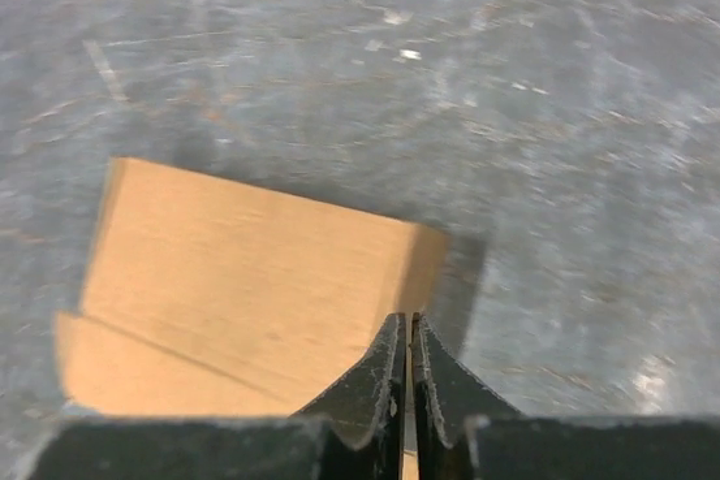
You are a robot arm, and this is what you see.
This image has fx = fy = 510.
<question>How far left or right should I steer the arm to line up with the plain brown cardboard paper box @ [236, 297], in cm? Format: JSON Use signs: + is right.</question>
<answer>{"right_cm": -8.1}</answer>
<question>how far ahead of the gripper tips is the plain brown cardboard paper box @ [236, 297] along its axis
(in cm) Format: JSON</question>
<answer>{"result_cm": 6.1}</answer>
